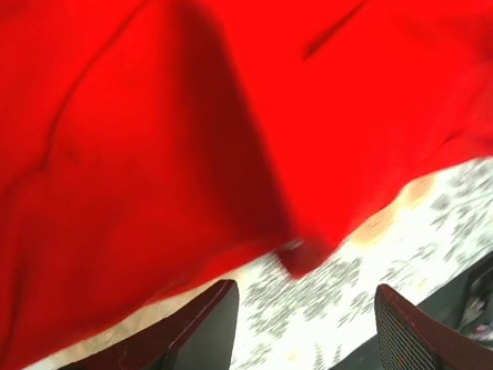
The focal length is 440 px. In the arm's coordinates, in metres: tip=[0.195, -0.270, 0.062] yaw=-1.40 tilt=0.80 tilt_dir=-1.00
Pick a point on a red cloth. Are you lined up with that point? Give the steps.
Red cloth: pixel (168, 122)
Where the gripper would land, going straight down: (240, 246)
Error right in the image ≈ -0.019 m
Error up in the image ≈ 0.054 m
Image right, in the arm's axes = (cos(yaw), sin(yaw)) = (cos(-1.40), sin(-1.40)) = (0.170, -0.985)
Image up, in the arm's axes = (-sin(yaw), cos(yaw)) = (0.985, 0.170)
Move = error right × image right + error up × image up = -0.019 × (0.170, -0.985) + 0.054 × (0.985, 0.170) = (0.050, 0.028) m
Target = tip + move = (0.195, -0.270) + (0.050, 0.028) = (0.245, -0.242) m
Length of the move = √(0.050² + 0.028²) = 0.057 m
Lined up (within 0.02 m)? 0.057 ≥ 0.02, so no
